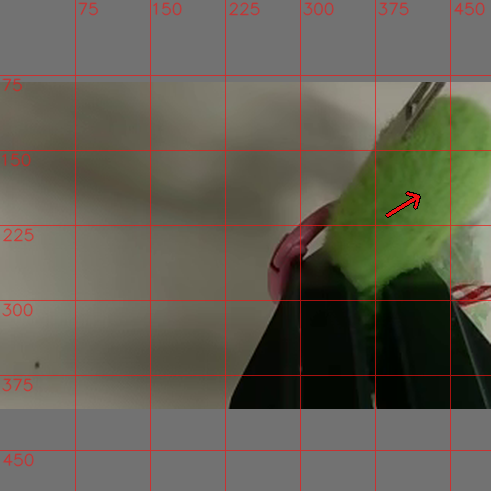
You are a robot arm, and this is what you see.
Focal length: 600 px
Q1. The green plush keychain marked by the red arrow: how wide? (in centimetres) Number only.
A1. 1.5

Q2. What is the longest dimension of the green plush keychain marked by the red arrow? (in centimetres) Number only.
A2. 2.9

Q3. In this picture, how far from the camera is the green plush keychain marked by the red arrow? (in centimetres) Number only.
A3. 7.8

